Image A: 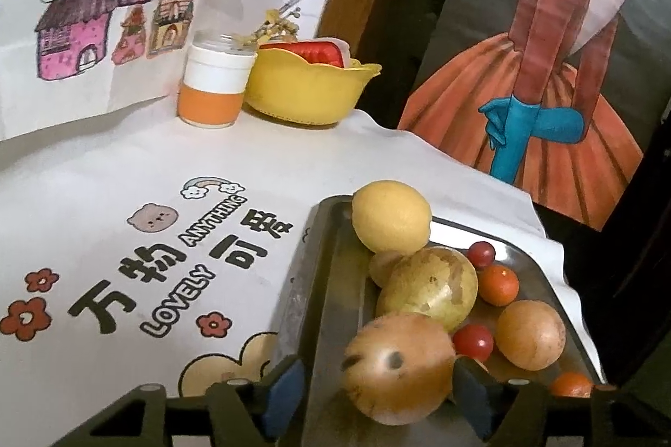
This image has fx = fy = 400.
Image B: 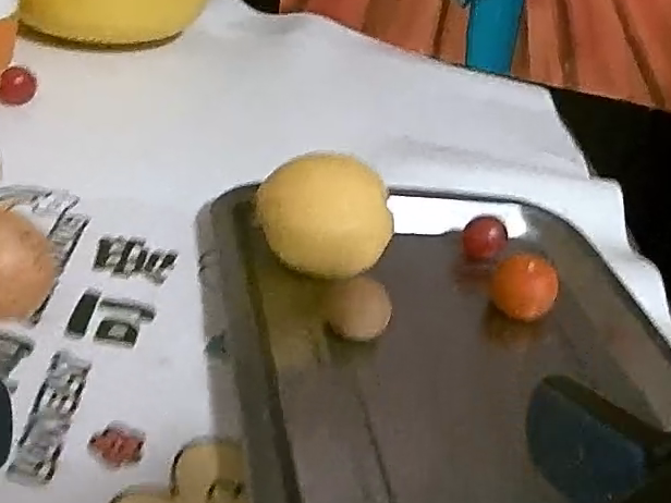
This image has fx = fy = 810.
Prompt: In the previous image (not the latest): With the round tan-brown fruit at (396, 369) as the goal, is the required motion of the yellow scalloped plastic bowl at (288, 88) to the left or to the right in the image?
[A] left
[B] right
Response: [B] right

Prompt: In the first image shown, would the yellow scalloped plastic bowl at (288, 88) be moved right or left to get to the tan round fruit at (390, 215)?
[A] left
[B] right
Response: [B] right

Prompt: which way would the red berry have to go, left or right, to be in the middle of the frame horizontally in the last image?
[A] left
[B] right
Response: [A] left

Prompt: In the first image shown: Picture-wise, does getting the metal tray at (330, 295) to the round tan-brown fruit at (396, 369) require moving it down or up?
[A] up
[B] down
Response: [B] down

